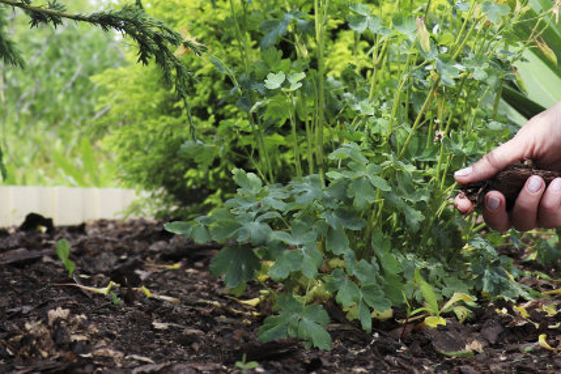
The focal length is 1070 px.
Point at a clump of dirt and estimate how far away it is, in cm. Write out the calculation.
Location: (508, 182)
Edge pixels: (464, 194), (560, 173)
Size in pixels = √((560 - 464)² + (194 - 173)²) = 98 px
Real size ≈ 7.5 cm
Depth = focal length · real size / size in pixels = 1070 · 7.5 / 98 = 81.9 cm
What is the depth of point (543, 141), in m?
0.844
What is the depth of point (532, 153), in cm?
84.7
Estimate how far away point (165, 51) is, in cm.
84.7
